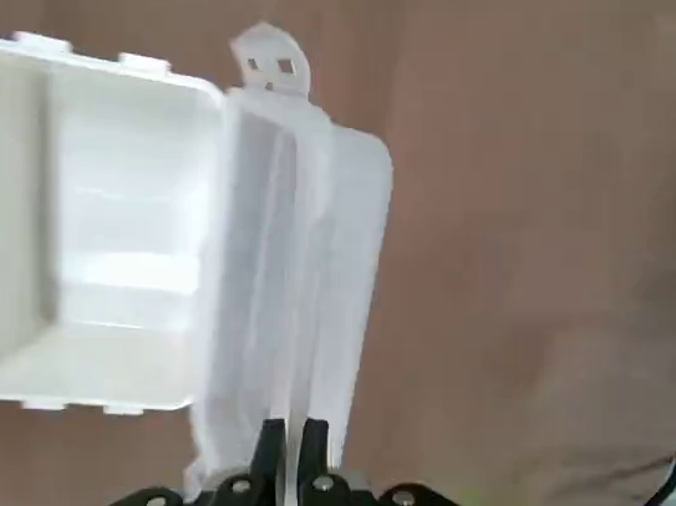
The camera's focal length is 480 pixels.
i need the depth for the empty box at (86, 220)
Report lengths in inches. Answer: 14.5
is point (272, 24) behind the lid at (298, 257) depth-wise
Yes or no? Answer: yes
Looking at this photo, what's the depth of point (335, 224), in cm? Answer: 15.7
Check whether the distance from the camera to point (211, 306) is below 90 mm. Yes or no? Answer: no
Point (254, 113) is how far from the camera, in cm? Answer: 18.8
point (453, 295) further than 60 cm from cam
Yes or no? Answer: no
